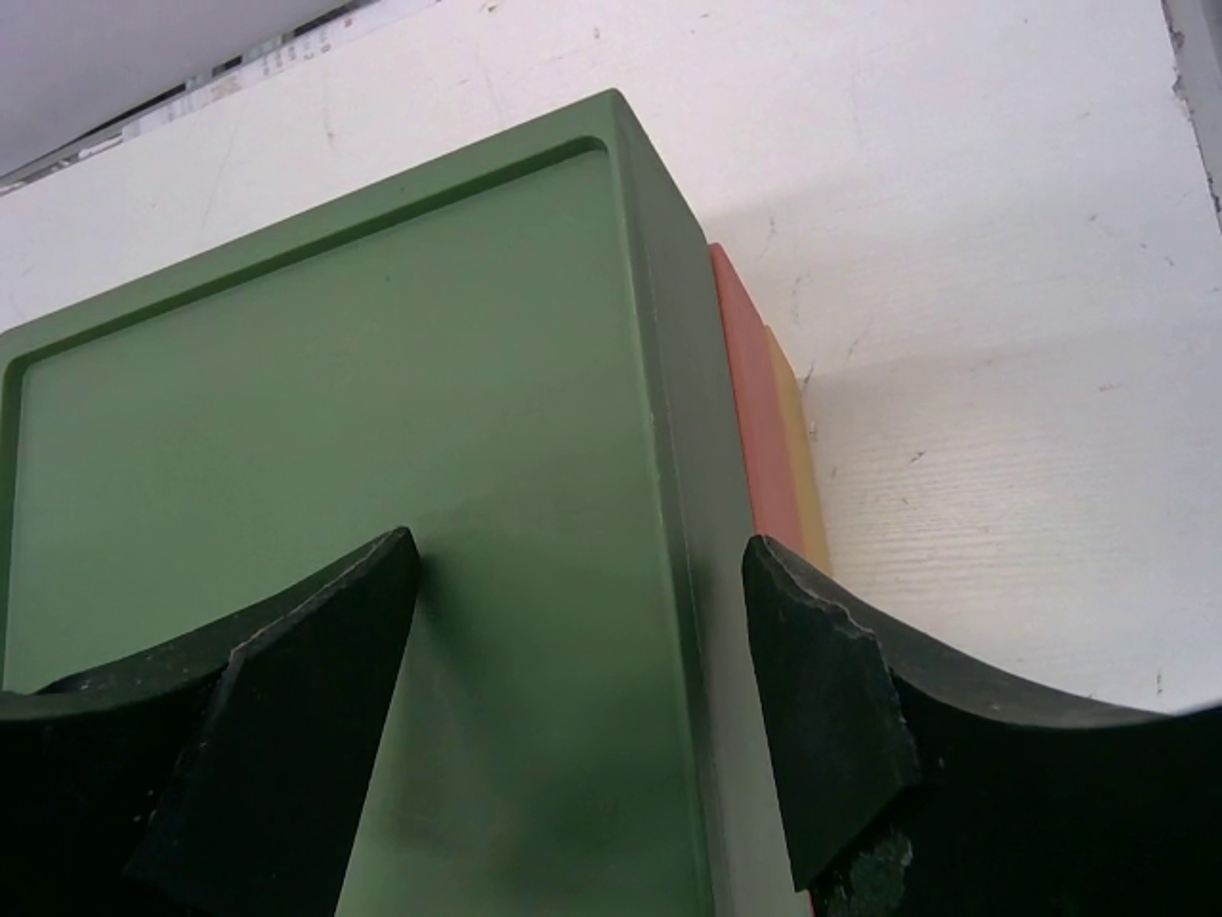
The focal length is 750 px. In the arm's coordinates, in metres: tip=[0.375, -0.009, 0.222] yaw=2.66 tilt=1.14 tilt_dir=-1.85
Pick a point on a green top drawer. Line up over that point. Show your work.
Green top drawer: pixel (468, 352)
Spot straight below the gripper: (579, 553)
Error right in the picture ≈ -0.019 m
Error up in the picture ≈ 0.040 m
Picture right, in the arm's axes = (cos(yaw), sin(yaw)) = (cos(2.66), sin(2.66)) = (-0.886, 0.463)
Picture up, in the arm's axes = (-sin(yaw), cos(yaw)) = (-0.463, -0.886)
Move = error right × picture right + error up × picture up = -0.019 × (-0.886, 0.463) + 0.040 × (-0.463, -0.886) = (-0.002, -0.044) m
New position = tip + move = (0.375, -0.009) + (-0.002, -0.044) = (0.373, -0.053) m
Distance to move = √((-0.002)² + (-0.044)²) = 0.044 m
Lined up already (within 0.02 m)? 0.044 ≥ 0.02, so no
